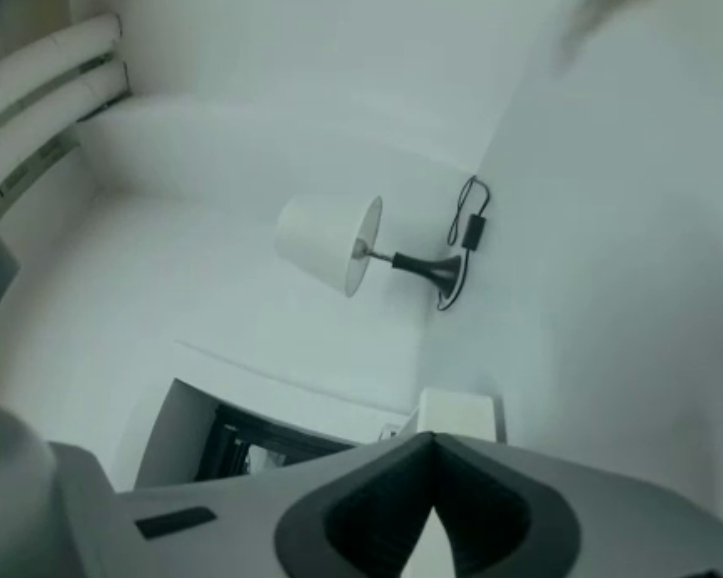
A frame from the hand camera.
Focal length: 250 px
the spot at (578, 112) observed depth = 6.3 inches
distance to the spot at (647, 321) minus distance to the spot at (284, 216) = -17.1 inches
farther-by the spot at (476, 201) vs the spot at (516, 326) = 10.9 inches
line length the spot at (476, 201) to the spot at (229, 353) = 27.8 inches
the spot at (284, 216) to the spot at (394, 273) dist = 18.0 inches
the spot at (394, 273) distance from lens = 34.0 inches
